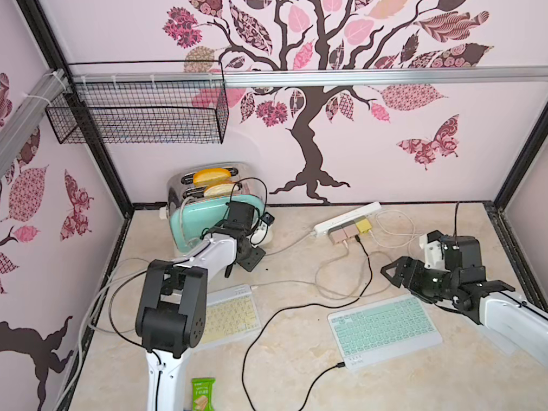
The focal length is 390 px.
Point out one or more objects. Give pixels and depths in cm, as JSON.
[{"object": "pink charger adapter", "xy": [339, 236], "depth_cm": 113.1}, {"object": "white power strip", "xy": [321, 230], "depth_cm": 113.0}, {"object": "black charging cable", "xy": [362, 247], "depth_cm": 113.0}, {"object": "black wire basket", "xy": [173, 102], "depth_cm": 95.7}, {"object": "yellow bread slice", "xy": [210, 176], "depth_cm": 103.1}, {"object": "green snack packet", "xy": [203, 391], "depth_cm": 86.0}]
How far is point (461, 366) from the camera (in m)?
0.909
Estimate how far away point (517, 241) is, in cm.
120.2
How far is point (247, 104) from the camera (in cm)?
102.7
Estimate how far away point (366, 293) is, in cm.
103.6
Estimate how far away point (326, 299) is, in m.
1.023
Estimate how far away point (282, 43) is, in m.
0.906
